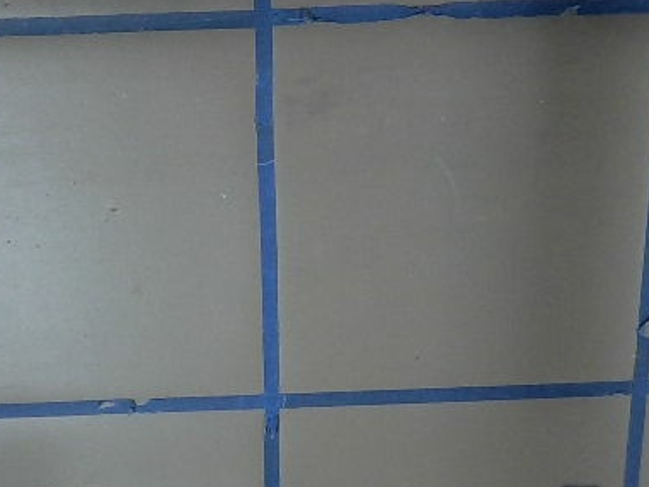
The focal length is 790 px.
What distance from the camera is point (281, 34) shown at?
453 mm

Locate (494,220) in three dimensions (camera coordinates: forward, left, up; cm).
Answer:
(49.4, -10.4, 1.4)

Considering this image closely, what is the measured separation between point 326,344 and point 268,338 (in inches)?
1.46

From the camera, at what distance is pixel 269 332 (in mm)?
498

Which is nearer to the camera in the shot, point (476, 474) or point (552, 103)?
point (552, 103)

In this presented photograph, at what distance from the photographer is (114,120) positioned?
1.493 feet

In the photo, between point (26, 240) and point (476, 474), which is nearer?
point (26, 240)

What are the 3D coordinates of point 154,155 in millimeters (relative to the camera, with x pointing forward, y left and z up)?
(463, 102, 52)

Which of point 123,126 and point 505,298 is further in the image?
point 505,298

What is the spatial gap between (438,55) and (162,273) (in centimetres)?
21.1

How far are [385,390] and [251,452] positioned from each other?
96mm

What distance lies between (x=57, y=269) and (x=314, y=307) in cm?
16.1

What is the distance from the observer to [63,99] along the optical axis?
1.474 ft

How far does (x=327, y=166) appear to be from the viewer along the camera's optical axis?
47.5 cm

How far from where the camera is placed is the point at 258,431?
1.685 ft

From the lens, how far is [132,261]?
0.477 meters

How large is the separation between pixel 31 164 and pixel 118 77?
7.4 centimetres

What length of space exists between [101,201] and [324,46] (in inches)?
6.37

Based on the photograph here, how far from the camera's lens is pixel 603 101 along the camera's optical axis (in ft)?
1.583

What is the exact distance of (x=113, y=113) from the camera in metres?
0.454

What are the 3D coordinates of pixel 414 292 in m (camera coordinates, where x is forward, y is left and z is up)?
(0.500, -0.056, -0.030)
